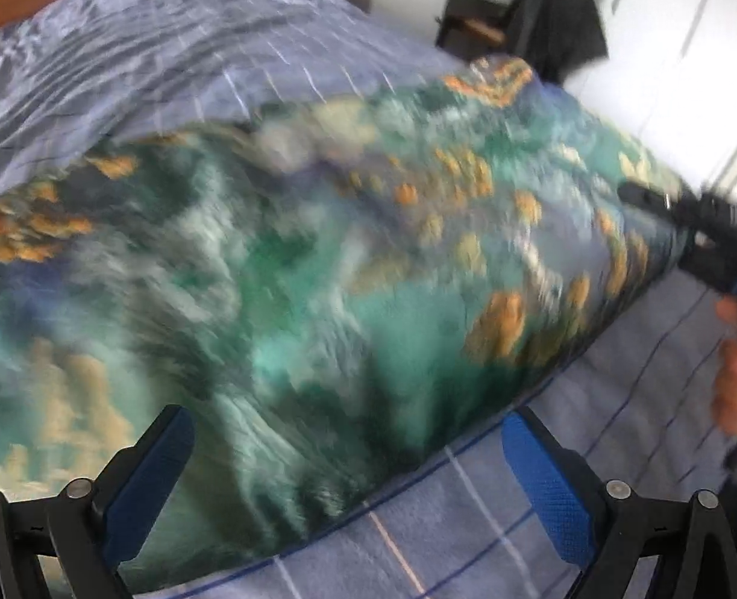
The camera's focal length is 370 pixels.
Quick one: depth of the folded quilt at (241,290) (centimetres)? Roughly 15.3 centimetres.
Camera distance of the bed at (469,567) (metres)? Roughly 0.142 metres.
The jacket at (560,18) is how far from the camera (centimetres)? Roughly 114.8 centimetres.
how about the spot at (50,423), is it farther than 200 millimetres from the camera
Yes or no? No.
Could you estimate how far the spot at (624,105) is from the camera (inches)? Roughly 53.4 inches.
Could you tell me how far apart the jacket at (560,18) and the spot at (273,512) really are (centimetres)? Roughly 193.6 centimetres.
